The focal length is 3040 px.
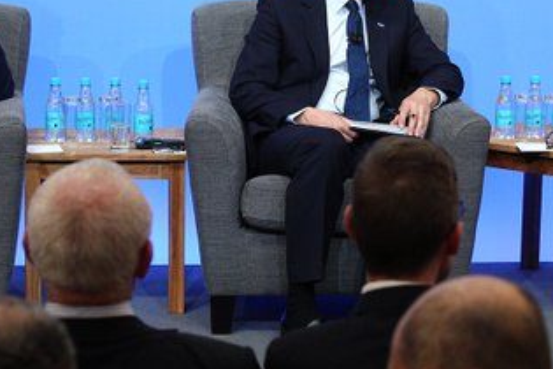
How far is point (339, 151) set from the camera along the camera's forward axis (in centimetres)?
908

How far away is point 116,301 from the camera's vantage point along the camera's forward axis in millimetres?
4559

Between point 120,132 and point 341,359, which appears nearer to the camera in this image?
point 341,359

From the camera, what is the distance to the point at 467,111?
375 inches

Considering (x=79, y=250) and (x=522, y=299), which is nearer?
(x=522, y=299)

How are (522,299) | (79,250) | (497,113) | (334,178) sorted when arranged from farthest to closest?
(497,113) > (334,178) > (79,250) > (522,299)

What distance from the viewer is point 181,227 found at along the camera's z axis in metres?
9.81

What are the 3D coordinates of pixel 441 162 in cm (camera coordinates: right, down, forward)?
(29, -4, 528)

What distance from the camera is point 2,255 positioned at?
9.08 metres

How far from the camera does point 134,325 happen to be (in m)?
4.54

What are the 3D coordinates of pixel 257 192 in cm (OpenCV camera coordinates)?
(-6, 2, 917)

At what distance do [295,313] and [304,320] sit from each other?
49 millimetres

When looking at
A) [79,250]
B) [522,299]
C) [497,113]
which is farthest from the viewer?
[497,113]

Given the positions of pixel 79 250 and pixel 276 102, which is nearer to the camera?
pixel 79 250

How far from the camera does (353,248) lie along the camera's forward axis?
30.6ft

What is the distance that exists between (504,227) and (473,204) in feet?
7.97

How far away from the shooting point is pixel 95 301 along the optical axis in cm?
455

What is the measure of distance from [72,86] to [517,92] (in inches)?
66.6

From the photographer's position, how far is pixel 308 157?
29.8 feet

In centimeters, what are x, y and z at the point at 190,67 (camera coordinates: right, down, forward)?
(-32, -44, 1139)

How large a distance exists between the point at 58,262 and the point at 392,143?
0.97m

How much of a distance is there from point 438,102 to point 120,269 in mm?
5234

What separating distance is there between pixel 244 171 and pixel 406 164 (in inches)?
163
